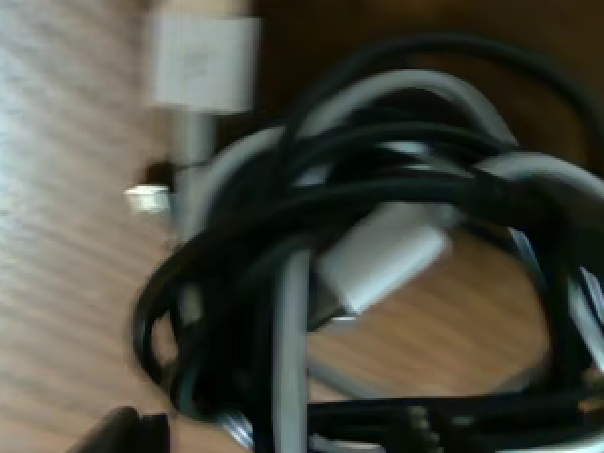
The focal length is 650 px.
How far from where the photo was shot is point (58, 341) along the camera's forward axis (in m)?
0.128

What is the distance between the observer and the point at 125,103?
102mm

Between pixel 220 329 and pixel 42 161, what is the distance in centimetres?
4.1

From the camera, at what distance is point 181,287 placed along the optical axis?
99mm

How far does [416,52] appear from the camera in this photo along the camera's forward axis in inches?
4.21

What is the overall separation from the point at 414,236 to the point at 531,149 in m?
0.046

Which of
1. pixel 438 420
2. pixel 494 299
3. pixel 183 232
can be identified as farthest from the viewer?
pixel 494 299

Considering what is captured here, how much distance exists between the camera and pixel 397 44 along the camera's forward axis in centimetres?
10.5

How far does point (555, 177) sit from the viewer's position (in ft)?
0.347

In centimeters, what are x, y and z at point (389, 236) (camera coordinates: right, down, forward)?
(1.3, 0.1, 9.6)

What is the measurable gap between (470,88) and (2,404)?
0.374 ft

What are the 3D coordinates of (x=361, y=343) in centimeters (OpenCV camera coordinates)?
(1.4, 2.7, 15.1)

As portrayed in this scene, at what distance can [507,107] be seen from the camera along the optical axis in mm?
120

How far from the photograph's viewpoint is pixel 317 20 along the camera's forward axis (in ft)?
0.332

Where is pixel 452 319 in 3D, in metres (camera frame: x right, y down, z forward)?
(0.035, 0.022, 0.153)

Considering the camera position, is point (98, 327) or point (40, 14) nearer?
point (40, 14)

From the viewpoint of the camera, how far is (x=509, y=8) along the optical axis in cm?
10.8

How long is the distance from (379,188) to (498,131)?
0.036 m

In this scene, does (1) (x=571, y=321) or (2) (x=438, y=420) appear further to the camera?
(1) (x=571, y=321)

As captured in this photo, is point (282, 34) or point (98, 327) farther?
point (98, 327)

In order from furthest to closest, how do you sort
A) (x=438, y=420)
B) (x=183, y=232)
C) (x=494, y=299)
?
(x=494, y=299) > (x=183, y=232) > (x=438, y=420)
